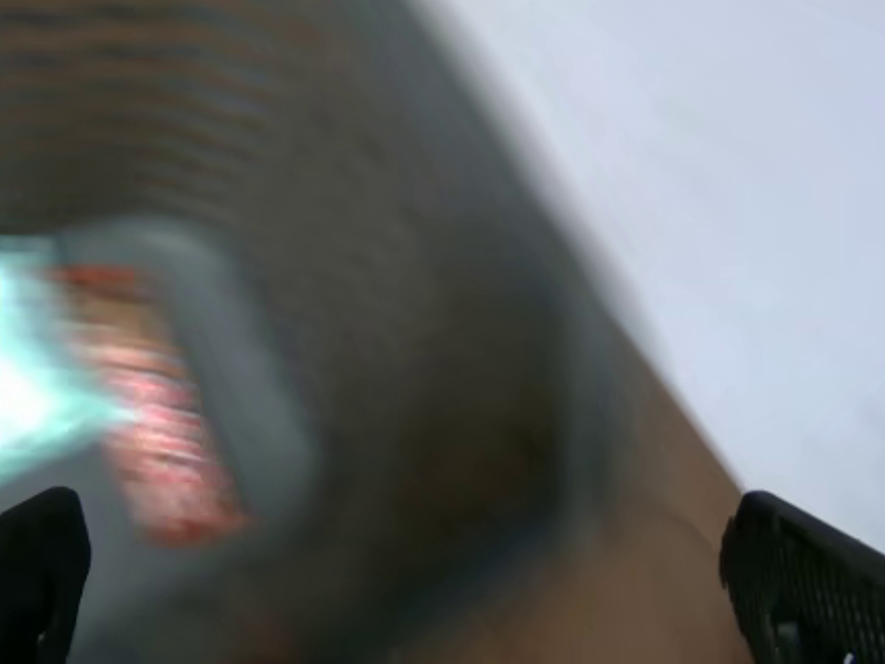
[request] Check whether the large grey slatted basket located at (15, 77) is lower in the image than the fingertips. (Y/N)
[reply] N
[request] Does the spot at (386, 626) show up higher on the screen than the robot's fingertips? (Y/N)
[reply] N
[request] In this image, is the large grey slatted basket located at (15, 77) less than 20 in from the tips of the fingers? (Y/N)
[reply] Y
